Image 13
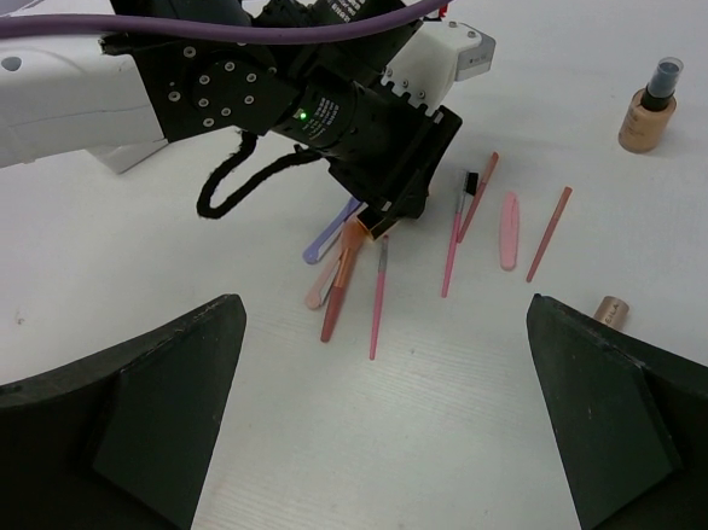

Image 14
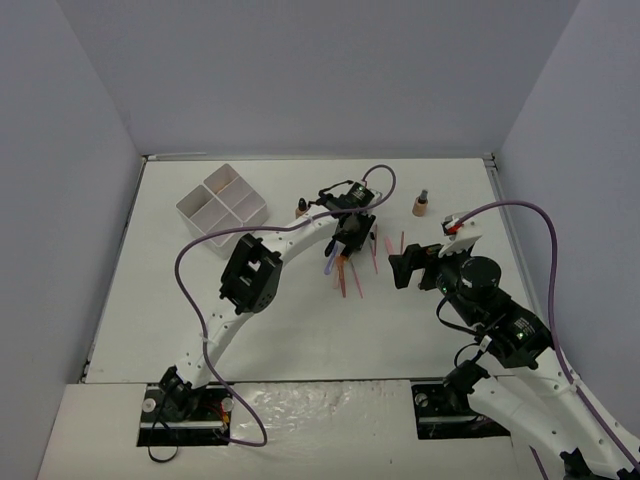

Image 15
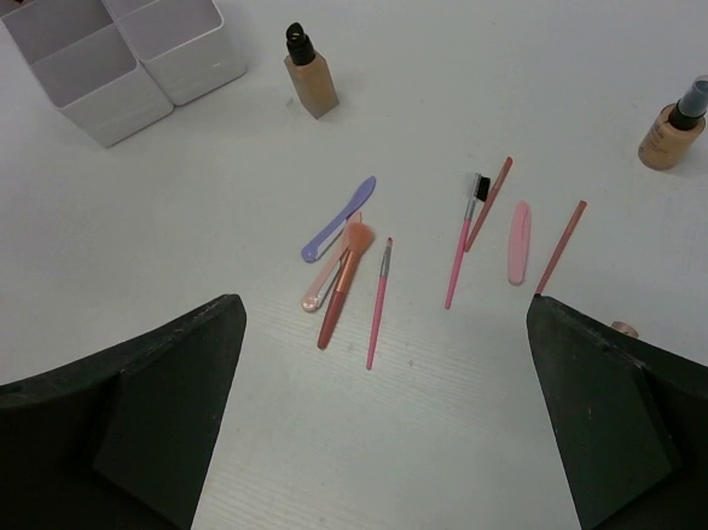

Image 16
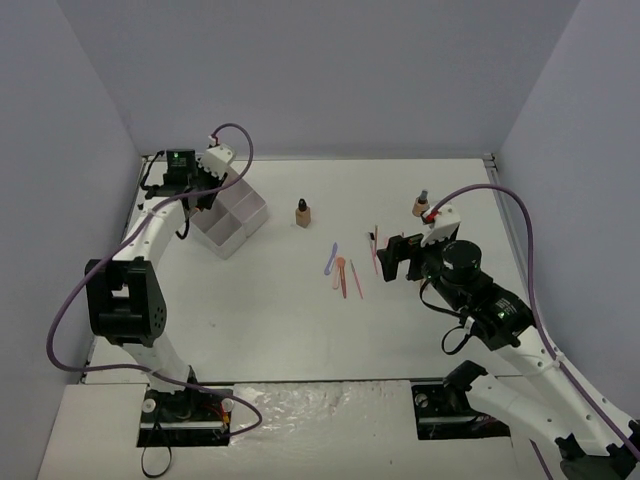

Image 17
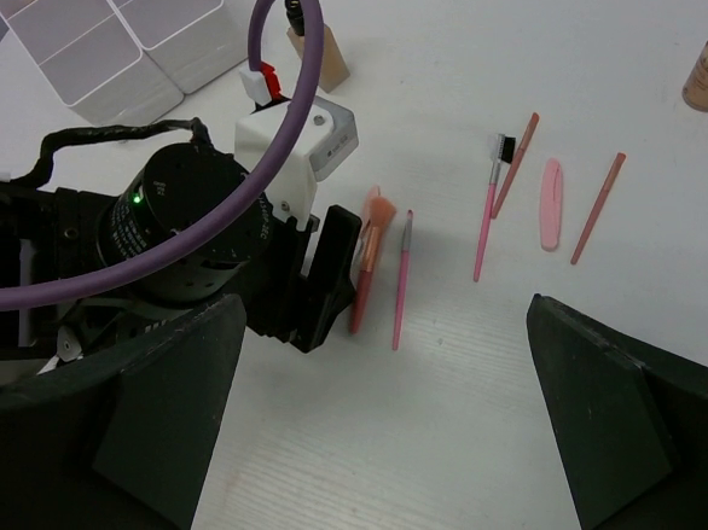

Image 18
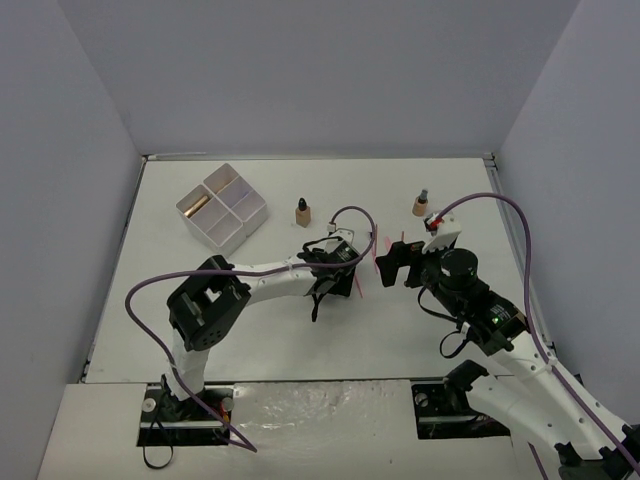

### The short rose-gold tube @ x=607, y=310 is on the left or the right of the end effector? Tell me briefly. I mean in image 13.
Right, that's it.

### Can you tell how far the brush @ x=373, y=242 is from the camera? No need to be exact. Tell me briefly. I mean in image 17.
Close to 40 centimetres.

